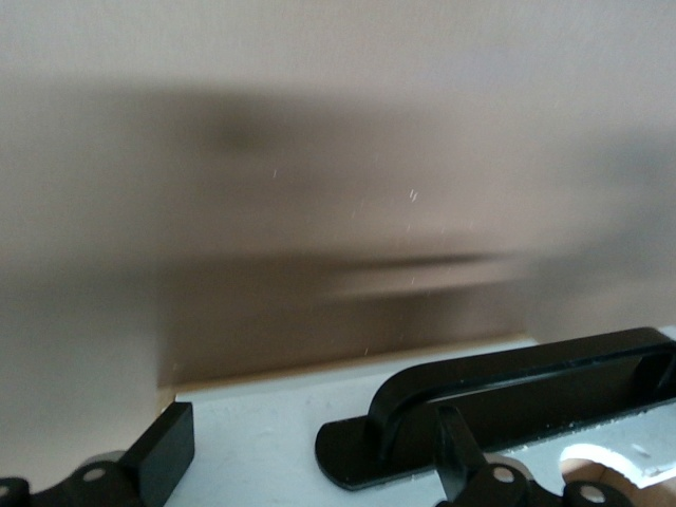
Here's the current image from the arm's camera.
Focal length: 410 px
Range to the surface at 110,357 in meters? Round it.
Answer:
0.27 m
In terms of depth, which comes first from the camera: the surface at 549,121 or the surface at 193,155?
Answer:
The surface at 193,155
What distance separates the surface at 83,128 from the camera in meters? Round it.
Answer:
0.21 m
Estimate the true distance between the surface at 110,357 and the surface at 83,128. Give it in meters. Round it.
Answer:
0.15 m
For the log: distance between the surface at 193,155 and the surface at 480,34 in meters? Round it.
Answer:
0.19 m
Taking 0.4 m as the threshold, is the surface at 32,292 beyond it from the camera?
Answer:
Nope
